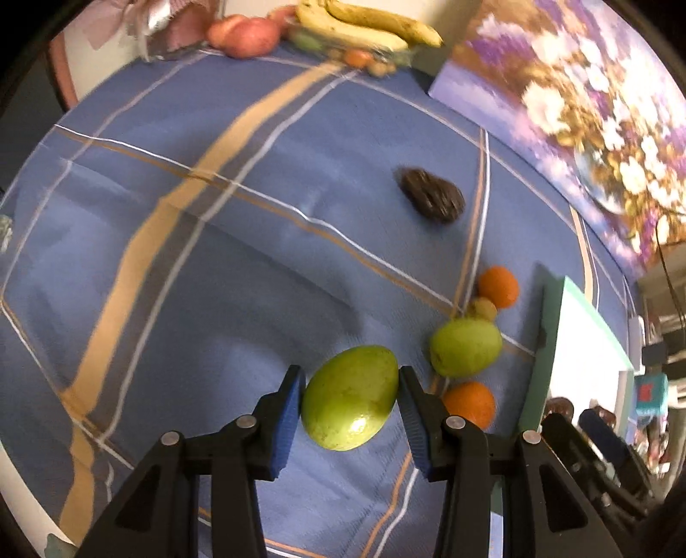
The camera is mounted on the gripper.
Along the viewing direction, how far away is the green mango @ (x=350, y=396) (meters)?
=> I'd say 0.094 meters.
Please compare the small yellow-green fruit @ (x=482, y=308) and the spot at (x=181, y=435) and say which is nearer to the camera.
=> The spot at (x=181, y=435) is the nearer one.
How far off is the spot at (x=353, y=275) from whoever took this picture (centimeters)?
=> The camera is 17.2 centimeters from the spot at (x=353, y=275).
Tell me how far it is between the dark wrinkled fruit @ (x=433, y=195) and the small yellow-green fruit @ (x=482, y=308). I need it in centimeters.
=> Best guess: 9.2 centimeters.
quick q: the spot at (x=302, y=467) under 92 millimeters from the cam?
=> no
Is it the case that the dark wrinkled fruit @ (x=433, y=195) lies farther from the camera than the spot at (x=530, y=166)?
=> no
